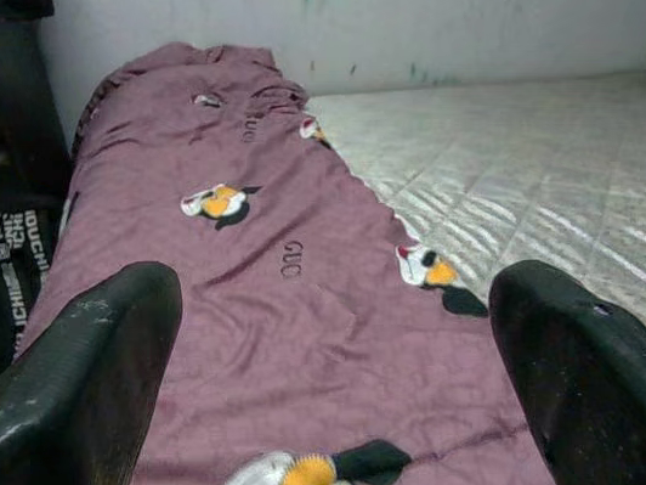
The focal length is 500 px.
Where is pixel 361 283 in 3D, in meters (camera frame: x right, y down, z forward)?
(0.038, 0.042, 0.498)

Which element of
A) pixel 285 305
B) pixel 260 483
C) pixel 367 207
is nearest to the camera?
pixel 260 483

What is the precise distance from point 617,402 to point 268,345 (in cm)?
37.4

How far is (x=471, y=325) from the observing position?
1.459ft

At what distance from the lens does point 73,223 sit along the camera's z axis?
0.662 meters

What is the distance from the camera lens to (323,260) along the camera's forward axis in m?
0.541

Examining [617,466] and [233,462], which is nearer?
[617,466]

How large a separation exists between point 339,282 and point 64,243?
0.369 meters

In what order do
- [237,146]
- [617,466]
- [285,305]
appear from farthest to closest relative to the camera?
1. [237,146]
2. [285,305]
3. [617,466]

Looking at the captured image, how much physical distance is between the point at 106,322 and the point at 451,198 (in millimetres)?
715

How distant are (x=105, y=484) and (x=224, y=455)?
273 mm

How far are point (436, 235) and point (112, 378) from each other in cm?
60.5

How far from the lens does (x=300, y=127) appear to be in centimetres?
95.9

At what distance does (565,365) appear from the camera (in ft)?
0.248

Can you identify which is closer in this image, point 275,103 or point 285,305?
point 285,305

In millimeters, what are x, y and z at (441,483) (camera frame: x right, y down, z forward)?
(71, 144, 291)

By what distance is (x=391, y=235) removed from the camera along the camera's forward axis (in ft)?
1.941

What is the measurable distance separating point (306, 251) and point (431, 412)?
263 mm

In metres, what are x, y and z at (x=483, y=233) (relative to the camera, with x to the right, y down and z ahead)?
(0.208, -0.011, 0.648)

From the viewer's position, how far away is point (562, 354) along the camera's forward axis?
76mm

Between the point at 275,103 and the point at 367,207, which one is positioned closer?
the point at 367,207

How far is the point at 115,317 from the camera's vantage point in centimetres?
7.1

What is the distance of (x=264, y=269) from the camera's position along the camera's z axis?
53.0 cm
